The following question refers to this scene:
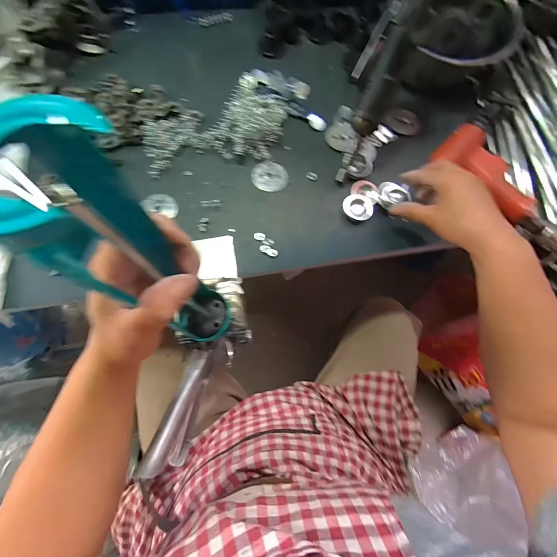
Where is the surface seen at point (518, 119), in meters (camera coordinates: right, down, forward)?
(0.369, -0.245, 0.436)

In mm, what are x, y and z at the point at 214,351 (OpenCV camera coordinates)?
(-81, 93, 360)

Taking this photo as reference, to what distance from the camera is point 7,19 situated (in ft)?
1.287

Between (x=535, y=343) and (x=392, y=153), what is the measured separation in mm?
304

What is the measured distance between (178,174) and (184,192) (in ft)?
0.100

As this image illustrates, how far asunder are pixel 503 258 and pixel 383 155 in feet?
0.762

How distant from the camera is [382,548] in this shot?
7.97 inches

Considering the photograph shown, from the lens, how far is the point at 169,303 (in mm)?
170

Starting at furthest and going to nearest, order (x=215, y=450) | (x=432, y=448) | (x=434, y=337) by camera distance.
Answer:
(x=434, y=337)
(x=432, y=448)
(x=215, y=450)

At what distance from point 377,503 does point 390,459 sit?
0.215 meters

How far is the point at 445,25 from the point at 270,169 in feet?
1.129

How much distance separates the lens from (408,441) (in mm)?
413

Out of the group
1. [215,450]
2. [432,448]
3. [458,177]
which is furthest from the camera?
[432,448]

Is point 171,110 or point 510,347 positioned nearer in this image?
point 510,347

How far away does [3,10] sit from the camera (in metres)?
0.389

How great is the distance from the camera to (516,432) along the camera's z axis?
26.8 cm

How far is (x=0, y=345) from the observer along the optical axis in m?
0.674

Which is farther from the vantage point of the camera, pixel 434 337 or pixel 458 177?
pixel 434 337

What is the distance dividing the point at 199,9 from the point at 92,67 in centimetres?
20.7

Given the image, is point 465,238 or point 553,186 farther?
point 553,186

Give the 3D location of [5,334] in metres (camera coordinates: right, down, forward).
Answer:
(-0.653, 0.134, 0.678)

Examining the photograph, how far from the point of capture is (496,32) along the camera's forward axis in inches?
16.19

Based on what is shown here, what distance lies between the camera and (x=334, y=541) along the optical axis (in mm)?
210
